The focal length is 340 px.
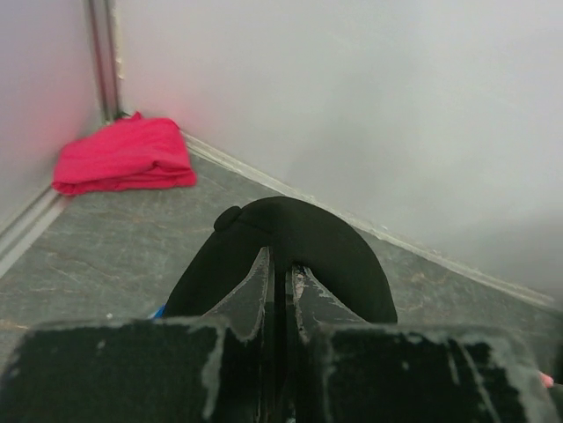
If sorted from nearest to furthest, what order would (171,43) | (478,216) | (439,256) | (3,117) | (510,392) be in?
(510,392) < (3,117) < (171,43) < (478,216) < (439,256)

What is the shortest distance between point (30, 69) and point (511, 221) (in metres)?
0.768

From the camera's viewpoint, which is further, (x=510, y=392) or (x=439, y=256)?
(x=439, y=256)

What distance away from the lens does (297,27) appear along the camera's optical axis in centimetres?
45.6

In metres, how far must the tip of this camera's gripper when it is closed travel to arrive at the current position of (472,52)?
0.402

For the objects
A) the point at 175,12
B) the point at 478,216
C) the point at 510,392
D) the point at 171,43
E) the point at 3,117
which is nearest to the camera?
the point at 510,392

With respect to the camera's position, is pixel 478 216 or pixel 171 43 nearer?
pixel 171 43

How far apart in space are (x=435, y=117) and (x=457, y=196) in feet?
0.526

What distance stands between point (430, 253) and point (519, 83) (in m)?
0.362

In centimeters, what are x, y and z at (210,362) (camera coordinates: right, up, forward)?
(-0.7, -1.4, 3.1)

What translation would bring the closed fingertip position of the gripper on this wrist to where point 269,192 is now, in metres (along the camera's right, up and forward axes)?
(-0.031, 0.054, 0.514)

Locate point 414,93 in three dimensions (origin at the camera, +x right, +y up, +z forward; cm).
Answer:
(17.4, 15.9, 46.6)

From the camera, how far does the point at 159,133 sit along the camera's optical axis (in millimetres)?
610

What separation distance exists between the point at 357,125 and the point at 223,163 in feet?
0.899

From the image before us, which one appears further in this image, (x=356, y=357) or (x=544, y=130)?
(x=544, y=130)

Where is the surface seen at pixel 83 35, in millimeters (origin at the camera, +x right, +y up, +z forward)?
(-314, 269, 523)

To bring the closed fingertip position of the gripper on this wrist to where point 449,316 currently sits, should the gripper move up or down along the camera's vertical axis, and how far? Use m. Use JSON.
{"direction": "down", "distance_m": 0.177}

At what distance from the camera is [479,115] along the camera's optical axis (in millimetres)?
460

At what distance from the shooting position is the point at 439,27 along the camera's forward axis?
40.1cm

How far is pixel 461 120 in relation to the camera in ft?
1.549

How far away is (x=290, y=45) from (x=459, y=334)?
1.659 ft

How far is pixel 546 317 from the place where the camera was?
706 millimetres

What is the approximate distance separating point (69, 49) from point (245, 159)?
0.324 m

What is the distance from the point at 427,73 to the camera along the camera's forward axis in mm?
442

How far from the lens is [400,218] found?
2.114ft

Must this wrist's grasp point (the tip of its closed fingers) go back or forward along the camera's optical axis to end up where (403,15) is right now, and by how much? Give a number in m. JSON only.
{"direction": "forward", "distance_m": 0.255}

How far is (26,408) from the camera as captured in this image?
2.9 cm
